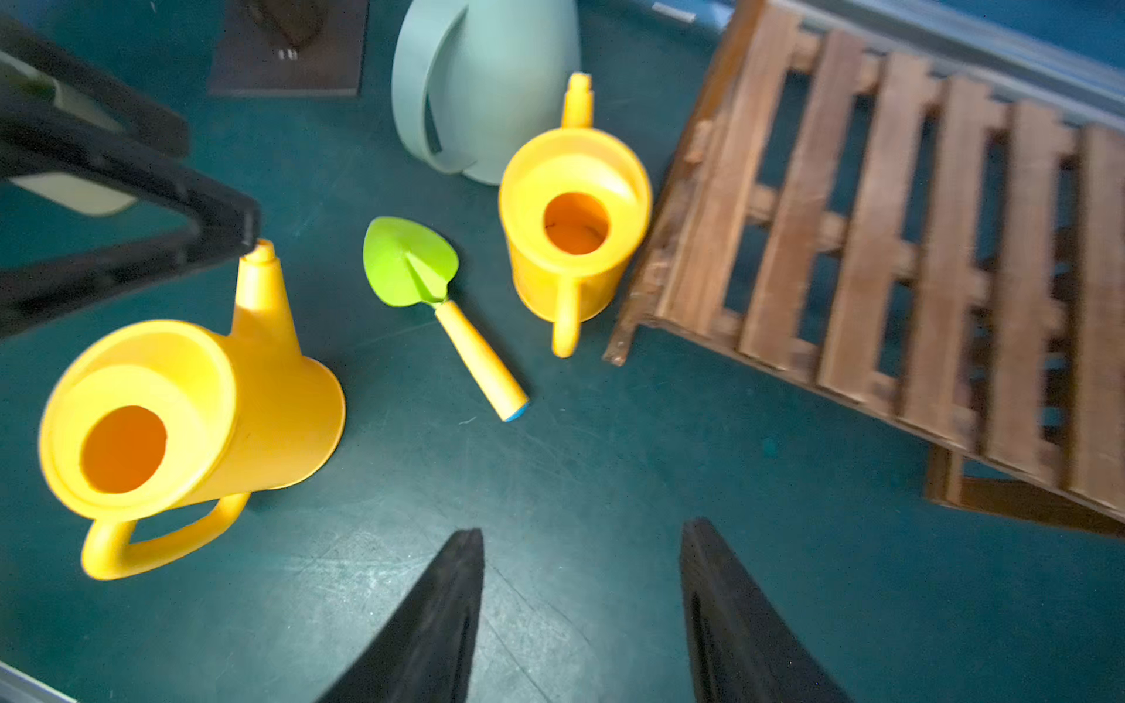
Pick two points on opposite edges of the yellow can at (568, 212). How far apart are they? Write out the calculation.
Real size: about 9.5 cm
Edges: (506, 168), (630, 257)
Size in pixels = sqrt((630 - 506)^2 + (257 - 168)^2) = 153 px
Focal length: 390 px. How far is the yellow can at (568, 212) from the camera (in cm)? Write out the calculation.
Distance = focal length * real size / size in pixels = 390 * 9.5 / 153 = 24.2 cm
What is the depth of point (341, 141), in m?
0.395
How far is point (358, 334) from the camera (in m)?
0.348
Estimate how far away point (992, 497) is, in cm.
28.6
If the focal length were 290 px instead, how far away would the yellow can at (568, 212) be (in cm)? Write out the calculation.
Distance = focal length * real size / size in pixels = 290 * 9.5 / 153 = 18.0 cm
